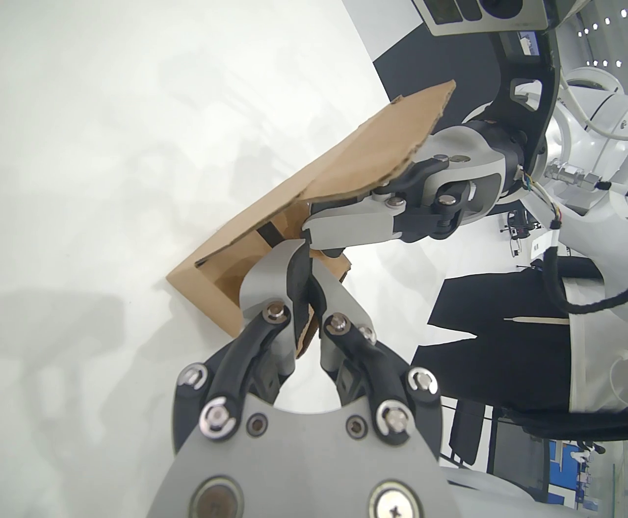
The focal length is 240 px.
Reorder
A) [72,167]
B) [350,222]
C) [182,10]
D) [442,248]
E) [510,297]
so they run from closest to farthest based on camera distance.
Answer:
1. [350,222]
2. [72,167]
3. [182,10]
4. [442,248]
5. [510,297]

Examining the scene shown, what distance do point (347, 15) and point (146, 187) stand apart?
1.525ft

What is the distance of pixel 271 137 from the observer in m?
0.251

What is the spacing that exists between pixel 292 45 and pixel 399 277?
36.1cm

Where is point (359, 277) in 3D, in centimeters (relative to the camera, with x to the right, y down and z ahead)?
(7.3, 2.1, 31.7)

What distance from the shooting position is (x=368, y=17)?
189.5 cm

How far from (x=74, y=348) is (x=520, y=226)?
5.896 metres

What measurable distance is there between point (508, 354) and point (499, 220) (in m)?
4.992

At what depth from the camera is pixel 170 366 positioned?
16.7cm

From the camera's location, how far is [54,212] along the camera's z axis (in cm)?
13.7

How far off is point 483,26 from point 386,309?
1.025ft

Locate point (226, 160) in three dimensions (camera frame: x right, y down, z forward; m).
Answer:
(-0.074, -0.095, 0.216)

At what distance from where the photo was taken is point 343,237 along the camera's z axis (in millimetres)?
129

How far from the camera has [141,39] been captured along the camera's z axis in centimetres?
17.6

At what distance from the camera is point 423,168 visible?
123mm

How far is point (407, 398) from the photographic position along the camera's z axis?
0.068 metres

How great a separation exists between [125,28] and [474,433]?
1937 millimetres

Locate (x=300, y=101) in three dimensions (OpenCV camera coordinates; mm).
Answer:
(-6, -198, 284)

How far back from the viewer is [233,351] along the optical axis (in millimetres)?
75

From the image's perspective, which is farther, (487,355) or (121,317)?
(487,355)

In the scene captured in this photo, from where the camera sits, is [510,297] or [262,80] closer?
[262,80]

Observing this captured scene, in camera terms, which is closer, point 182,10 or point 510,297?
point 182,10

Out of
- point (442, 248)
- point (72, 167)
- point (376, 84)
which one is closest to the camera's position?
point (72, 167)
